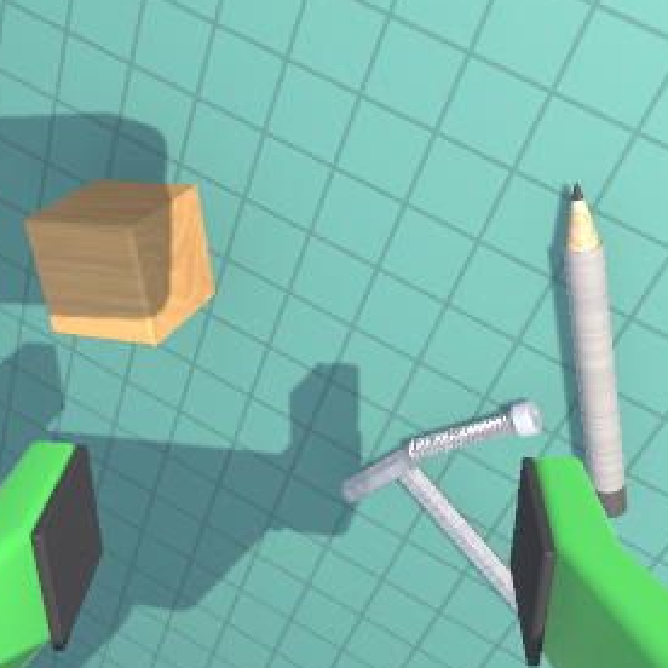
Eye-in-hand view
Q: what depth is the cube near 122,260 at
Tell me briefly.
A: Depth: 233 millimetres.
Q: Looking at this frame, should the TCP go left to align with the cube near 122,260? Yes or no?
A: Yes.
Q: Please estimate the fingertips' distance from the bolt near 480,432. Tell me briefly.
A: Distance is 115 millimetres.
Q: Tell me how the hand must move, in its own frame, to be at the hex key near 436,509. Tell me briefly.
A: 30 millimetres to the right, 85 millimetres down and 98 millimetres forward in the gripper frame.
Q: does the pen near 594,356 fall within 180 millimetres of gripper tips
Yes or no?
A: Yes.
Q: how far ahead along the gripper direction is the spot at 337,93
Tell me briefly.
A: 115 millimetres in the pointing direction.
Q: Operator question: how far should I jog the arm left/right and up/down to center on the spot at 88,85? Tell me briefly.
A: 73 millimetres to the left and 32 millimetres up to line up with the spot at 88,85.
